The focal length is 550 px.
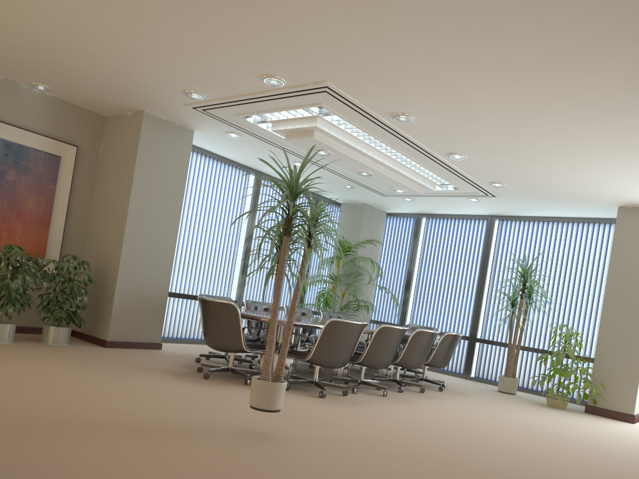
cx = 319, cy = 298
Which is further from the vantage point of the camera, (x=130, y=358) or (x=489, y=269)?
(x=489, y=269)

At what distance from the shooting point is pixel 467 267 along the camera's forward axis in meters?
10.5

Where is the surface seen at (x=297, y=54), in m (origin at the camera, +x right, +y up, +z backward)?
(-0.18, 2.06, -4.66)

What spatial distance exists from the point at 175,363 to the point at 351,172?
13.2 feet

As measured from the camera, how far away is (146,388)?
4.86 m

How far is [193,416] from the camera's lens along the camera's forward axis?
13.5ft

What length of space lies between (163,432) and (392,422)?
228cm

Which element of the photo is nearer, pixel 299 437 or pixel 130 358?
pixel 299 437

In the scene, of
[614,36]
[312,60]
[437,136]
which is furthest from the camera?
[437,136]

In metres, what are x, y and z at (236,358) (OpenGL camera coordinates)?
(-1.07, -0.77, -7.06)

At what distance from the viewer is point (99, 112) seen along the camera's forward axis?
739 cm

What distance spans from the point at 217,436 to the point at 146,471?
89cm

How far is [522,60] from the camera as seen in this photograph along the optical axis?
4158mm

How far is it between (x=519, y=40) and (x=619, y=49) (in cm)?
67

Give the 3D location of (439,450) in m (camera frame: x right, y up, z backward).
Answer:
(0.93, -1.19, -4.29)

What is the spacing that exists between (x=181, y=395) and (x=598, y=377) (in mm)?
6103

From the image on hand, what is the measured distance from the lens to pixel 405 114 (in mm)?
5641

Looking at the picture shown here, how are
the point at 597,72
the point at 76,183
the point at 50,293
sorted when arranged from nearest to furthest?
the point at 597,72
the point at 50,293
the point at 76,183

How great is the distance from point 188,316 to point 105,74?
4.01 metres

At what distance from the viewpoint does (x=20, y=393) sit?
13.1ft

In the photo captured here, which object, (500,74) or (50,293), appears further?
(50,293)

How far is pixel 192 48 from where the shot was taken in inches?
192

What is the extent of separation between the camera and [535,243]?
31.8 feet
